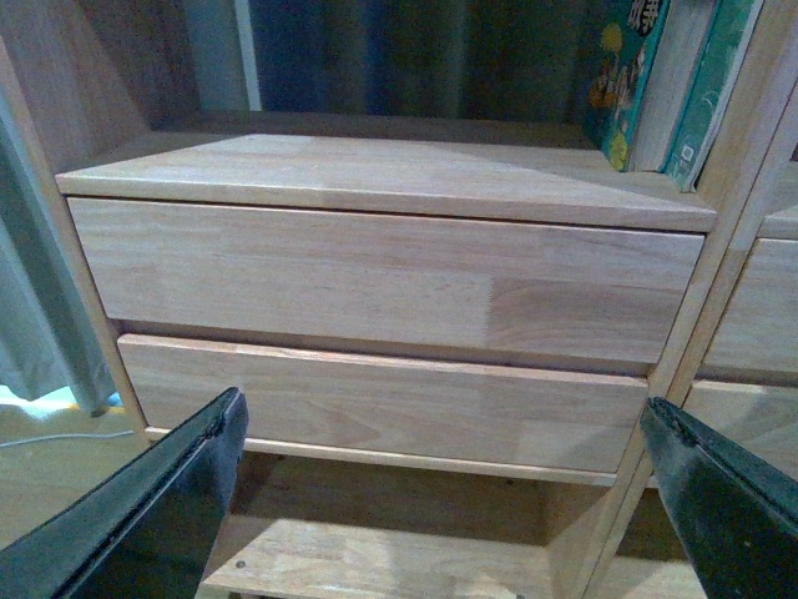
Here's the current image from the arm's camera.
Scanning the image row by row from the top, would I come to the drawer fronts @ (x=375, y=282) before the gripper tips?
Yes.
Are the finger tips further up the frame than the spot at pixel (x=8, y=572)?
Yes.
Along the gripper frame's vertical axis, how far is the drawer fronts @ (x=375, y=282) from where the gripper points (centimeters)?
Shift 13.6 cm down.
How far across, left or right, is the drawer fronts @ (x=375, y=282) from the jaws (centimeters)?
2.9 cm left, approximately.
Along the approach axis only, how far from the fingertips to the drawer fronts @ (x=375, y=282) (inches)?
Still 12.6 in.
